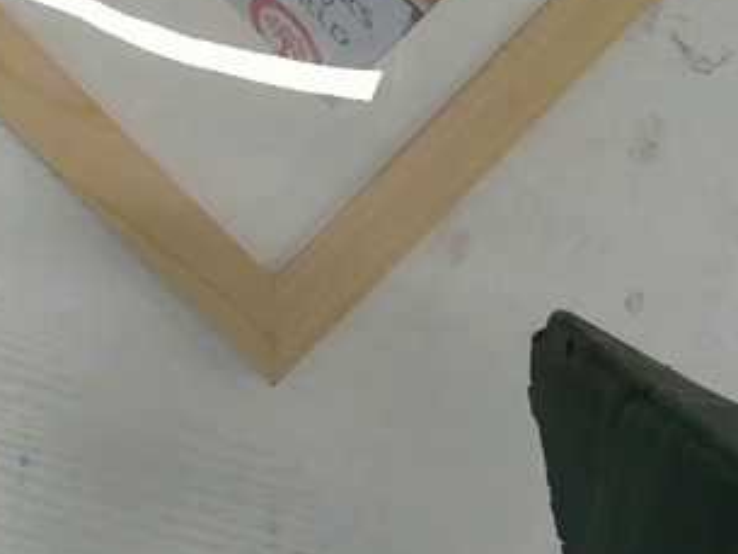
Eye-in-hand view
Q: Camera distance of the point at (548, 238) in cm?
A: 32.1 cm
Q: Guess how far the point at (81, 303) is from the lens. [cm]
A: 29.4 cm
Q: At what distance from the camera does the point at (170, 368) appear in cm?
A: 30.1 cm
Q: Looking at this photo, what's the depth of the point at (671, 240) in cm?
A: 33.0 cm
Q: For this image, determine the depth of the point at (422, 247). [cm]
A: 31.3 cm
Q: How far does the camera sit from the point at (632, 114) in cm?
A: 32.3 cm
